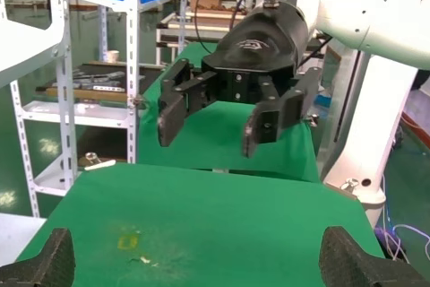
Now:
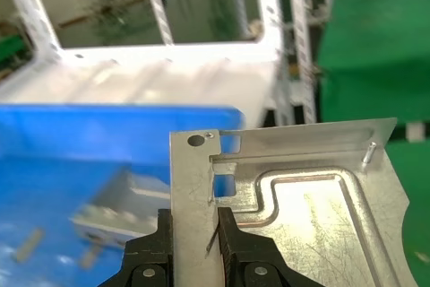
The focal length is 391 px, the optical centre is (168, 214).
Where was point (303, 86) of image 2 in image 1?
[130, 113]
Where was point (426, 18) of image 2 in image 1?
hidden
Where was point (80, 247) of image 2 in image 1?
out of view
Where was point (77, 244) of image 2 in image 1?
out of view
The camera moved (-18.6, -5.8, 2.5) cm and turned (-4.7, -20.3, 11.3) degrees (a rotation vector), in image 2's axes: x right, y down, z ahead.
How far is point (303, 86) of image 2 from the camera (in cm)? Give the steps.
Match in image 1: (130, 113)
Lens distortion: small
Without the rotation = (130, 113) rotated by (4.7, 20.3, -11.3) degrees = (247, 71)
Parallax in x = 247 − 303 = -56 px
Pixels from centre = 247 − 168 = 79 px
Depth = (focal length × move right − pixels from centre × move ahead) / parallax = (391 × (-18.6) − 79 × 2.5) / (-56) = (-7272.6 − 197.5) / (-56) = -7470.1 / (-56) = 133.4 cm
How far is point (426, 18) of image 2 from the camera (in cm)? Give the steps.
Match in image 1: hidden, so can't triangulate
Estimated depth ≈ 122.1 cm
